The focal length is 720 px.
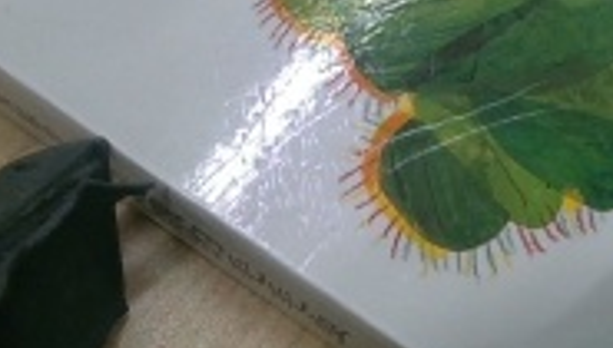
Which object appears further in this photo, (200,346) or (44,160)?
(200,346)

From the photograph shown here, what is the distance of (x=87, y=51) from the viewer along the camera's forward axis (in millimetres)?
93

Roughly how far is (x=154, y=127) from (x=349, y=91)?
0.025 m

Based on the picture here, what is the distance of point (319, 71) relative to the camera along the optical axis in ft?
0.290

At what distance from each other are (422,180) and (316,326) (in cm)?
2.8

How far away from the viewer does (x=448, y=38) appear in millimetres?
90

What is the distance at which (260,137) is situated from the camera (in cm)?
8.6

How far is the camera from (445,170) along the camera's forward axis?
85 mm

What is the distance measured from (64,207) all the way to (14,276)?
1.1 centimetres

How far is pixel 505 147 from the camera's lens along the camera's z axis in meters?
0.086

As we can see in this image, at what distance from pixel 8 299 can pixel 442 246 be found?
47mm

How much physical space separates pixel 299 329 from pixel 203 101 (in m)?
0.036

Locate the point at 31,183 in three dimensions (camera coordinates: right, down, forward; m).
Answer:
(-0.028, 0.001, 0.075)

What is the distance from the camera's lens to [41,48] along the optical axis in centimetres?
9.2

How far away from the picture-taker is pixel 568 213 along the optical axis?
87mm

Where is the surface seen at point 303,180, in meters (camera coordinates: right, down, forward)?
(0.000, 0.001, 0.085)

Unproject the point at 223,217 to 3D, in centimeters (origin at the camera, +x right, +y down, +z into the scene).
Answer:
(-1.0, 0.5, 9.0)

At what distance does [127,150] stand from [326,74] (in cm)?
2.6

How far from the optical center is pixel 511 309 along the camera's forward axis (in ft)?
0.292
